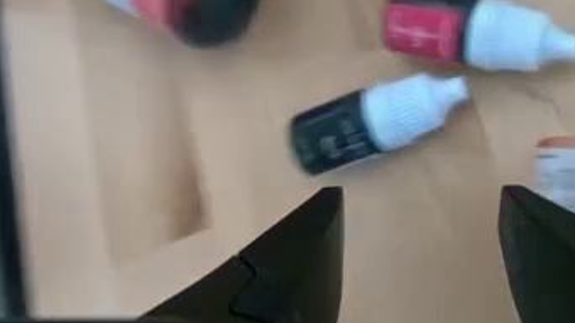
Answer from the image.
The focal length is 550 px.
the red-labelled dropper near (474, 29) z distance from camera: 12.0 cm
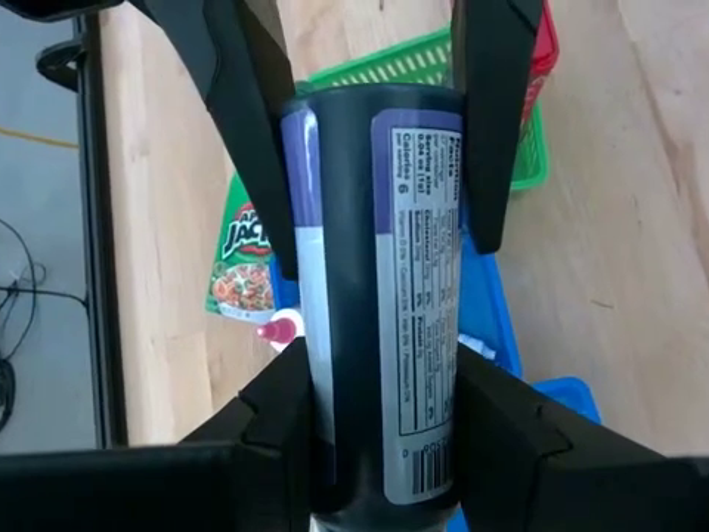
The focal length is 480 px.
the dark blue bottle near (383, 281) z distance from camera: 7.2 cm
